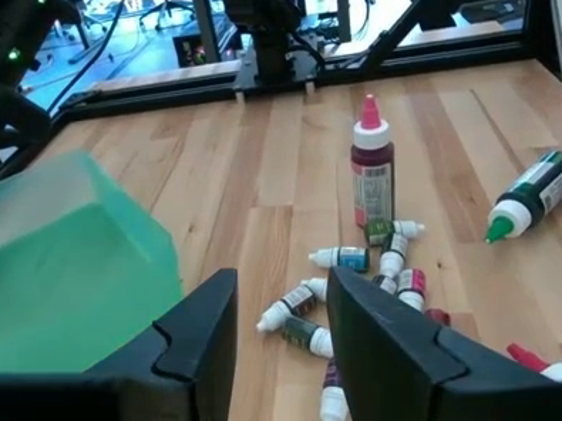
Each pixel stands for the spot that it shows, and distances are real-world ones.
Input: How much is the distance from the point at column 303, row 108 to the point at column 225, row 296? Use a full sentence.
Output: The distance from the point at column 303, row 108 to the point at column 225, row 296 is 58.2 cm.
Input: In this photo, does the point at column 303, row 108 lie less than 37 cm from the point the shot was taken from? Return a boolean.
Output: false
Input: Give the 3D distance separating the point at column 281, row 131 and the point at column 471, row 27. Use a full sentence.
Output: Between the point at column 281, row 131 and the point at column 471, row 27, the distance is 38.3 cm.
Input: Can you tell how far the point at column 390, row 125 is from the camera? Use a full sentence.
Output: From the lens, the point at column 390, row 125 is about 56.9 cm away.
